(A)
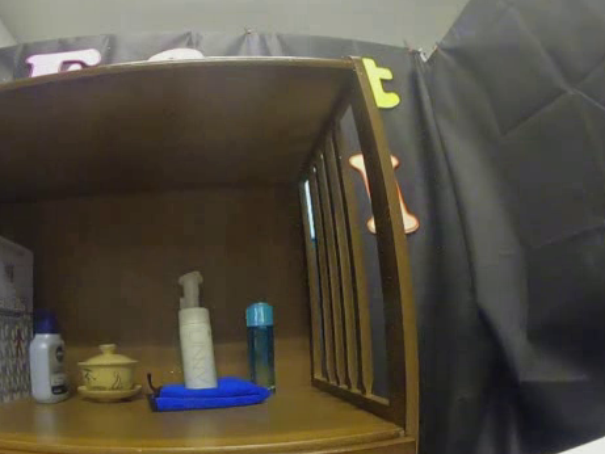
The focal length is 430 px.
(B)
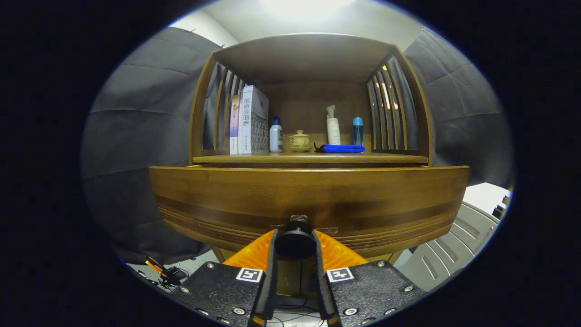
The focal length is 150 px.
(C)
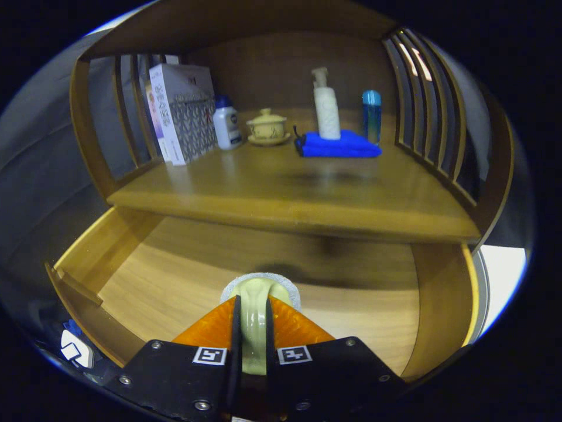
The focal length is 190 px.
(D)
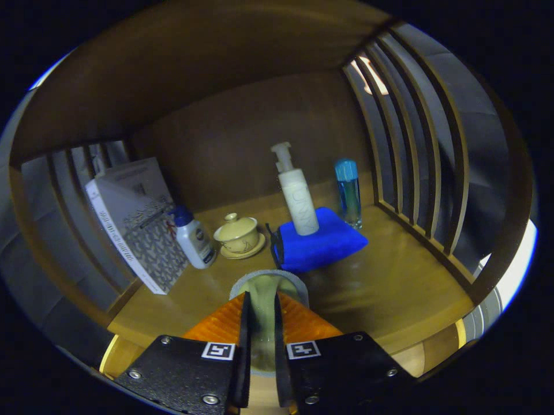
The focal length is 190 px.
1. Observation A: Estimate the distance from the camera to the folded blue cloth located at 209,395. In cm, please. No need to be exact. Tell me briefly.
Its depth is about 45 cm.
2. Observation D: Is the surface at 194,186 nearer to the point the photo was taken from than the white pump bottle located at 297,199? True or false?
false
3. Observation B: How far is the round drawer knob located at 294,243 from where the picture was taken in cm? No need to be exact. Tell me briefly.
Roughly 11 cm from the viewpoint.
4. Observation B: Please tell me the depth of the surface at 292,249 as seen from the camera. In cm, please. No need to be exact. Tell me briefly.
Maybe 11 cm.
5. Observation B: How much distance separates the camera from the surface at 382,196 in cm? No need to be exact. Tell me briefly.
15 cm from the camera.
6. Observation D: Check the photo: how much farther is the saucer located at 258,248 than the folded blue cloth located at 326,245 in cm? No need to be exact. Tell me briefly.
Estimated 5 cm.
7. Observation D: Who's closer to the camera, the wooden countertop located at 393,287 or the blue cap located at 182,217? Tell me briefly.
The wooden countertop is closest.
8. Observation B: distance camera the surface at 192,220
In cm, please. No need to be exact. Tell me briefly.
The depth is 19 cm.
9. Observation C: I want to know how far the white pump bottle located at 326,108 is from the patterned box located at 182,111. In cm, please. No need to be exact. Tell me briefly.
That's roughly 27 cm.
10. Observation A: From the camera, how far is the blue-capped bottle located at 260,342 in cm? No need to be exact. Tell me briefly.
It's about 54 cm away.
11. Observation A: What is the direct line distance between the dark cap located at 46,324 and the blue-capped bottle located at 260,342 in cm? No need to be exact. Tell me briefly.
approx 29 cm
